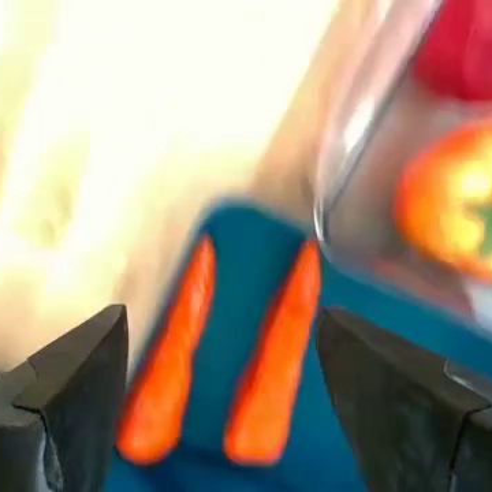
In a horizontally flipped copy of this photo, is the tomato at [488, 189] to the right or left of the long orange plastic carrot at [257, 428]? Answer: left
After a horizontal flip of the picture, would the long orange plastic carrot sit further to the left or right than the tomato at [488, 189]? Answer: right
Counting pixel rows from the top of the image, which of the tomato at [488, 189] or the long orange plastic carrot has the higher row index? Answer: the long orange plastic carrot
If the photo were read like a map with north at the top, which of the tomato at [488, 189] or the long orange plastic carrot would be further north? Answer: the tomato
